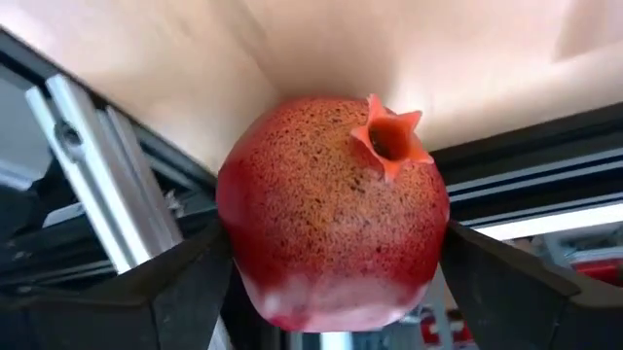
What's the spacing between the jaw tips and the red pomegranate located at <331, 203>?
3.0 cm
